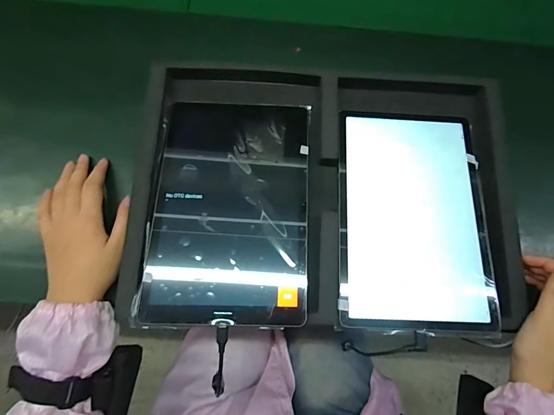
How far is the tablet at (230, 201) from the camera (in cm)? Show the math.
Opposite edges: (220, 104), (220, 323)
Physical size ≈ 24.2 cm
Size in pixels = 323 - 104 = 219 px
Focal length ≈ 340 px
Distance from the camera = focal length · physical size / size in pixels = 340 · 24.2 / 219 = 37.6 cm
